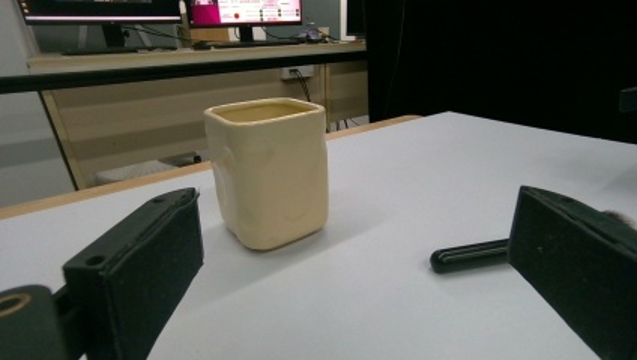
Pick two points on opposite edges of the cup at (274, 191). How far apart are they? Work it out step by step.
True size ≈ 13.1 cm
Opposite edges: (262, 100), (282, 244)
Apparent size = √((282 - 262)² + (244 - 100)²) = 145 px
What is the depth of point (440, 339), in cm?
18.5
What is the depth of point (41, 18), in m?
1.316
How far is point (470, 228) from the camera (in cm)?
28.8
